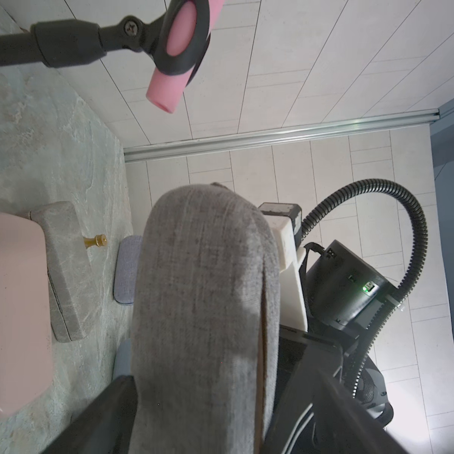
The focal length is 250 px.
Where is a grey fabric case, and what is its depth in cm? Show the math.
Position in the image: (73, 292)
Edges: (52, 203), (81, 338)
Apparent size = √((81 − 52)² + (338 − 203)²) = 138 px
Physical size ≈ 15.2 cm
Distance from the camera = focal length × physical size ÷ apparent size = 250 × 15.2 ÷ 138 = 27.5 cm
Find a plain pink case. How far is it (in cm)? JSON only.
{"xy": [7, 366], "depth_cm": 20.4}
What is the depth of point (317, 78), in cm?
50.6
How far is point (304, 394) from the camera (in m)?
0.131
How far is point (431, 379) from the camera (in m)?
0.755
